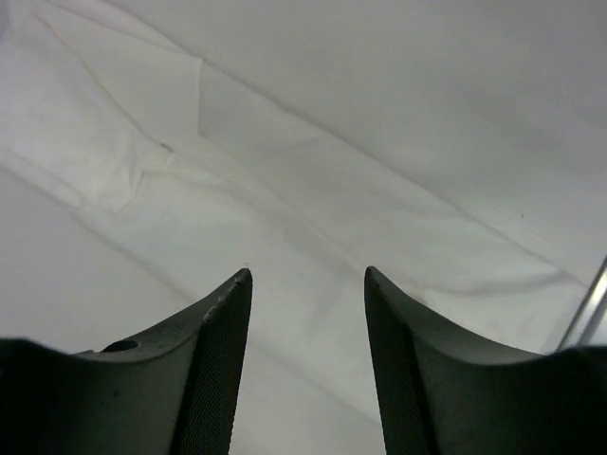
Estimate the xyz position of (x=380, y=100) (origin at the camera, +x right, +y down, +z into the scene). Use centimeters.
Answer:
(7.2, -13.0, 37.3)

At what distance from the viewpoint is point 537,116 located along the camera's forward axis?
36.7cm

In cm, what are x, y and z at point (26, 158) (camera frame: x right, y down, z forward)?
(-29.7, -7.4, 38.6)

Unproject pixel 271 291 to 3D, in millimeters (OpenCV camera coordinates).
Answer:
(-37, 63, 376)

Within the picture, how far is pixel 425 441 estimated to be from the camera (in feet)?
0.248

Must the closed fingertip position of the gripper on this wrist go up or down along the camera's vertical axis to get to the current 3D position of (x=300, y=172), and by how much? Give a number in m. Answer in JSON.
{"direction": "up", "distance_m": 0.076}

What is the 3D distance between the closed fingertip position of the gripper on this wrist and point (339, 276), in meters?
0.228

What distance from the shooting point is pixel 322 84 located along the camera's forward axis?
1.229ft

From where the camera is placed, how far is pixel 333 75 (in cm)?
37.4

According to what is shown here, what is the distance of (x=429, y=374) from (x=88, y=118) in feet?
1.396

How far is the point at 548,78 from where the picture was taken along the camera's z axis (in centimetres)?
36.7

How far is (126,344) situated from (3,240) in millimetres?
425

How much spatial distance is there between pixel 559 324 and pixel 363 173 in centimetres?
24.7

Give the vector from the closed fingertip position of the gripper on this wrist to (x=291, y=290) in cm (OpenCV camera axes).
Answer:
(-1.6, 4.3, 22.6)

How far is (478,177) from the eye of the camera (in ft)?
1.212

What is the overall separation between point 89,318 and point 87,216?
0.348ft

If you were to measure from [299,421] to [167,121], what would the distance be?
0.334m

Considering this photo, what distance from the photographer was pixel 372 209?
14.63 inches

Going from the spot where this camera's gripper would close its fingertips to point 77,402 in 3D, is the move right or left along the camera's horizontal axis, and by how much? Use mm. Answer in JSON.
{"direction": "left", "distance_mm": 27}

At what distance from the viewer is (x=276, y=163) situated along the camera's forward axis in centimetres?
37.4

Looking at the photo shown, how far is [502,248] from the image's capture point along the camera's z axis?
0.368 meters

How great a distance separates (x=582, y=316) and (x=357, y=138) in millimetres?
286
